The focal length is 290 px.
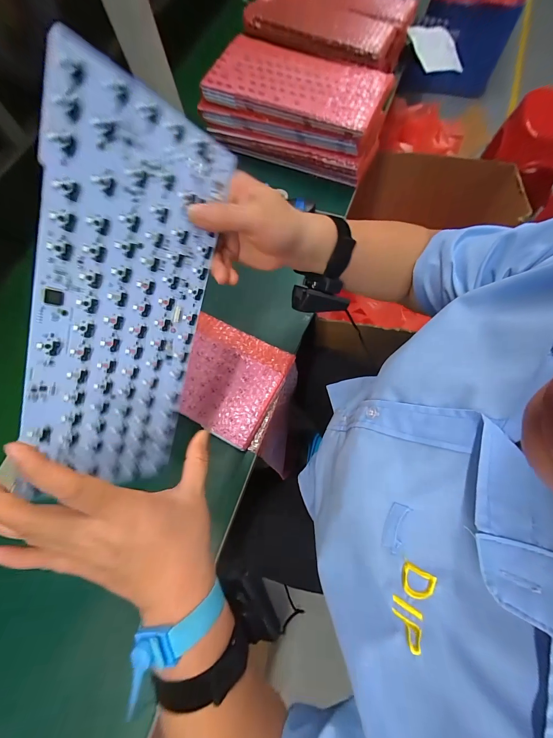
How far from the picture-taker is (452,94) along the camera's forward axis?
1.842 metres

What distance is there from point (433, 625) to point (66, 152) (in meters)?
0.360

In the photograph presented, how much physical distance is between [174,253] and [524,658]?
33.4 centimetres

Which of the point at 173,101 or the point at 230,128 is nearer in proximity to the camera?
the point at 173,101

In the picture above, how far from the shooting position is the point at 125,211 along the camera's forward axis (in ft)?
0.717

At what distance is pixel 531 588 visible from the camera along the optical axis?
0.127m

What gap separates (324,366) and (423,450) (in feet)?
1.888

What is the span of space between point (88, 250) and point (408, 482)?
29.1cm

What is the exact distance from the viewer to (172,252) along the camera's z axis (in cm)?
24.9

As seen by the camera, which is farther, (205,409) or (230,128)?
(230,128)

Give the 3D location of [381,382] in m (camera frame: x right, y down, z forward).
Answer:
(0.108, 0.015, 0.289)

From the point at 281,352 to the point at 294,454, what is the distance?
50.8 cm

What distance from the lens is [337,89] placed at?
1.662 ft

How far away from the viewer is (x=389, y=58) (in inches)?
25.21

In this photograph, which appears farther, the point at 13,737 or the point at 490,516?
the point at 13,737

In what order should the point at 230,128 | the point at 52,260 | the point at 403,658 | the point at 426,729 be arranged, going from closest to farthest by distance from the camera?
1. the point at 426,729
2. the point at 403,658
3. the point at 52,260
4. the point at 230,128

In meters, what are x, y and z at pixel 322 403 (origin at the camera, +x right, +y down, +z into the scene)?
(0.132, 0.104, 0.809)

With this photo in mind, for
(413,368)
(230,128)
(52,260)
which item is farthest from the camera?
(230,128)

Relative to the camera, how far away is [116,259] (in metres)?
0.225

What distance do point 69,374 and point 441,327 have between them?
31.8 cm

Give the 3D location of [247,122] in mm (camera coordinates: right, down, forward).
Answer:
(-52, -454, 560)

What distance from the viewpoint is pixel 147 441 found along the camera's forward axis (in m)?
0.291

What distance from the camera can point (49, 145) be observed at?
0.184 m
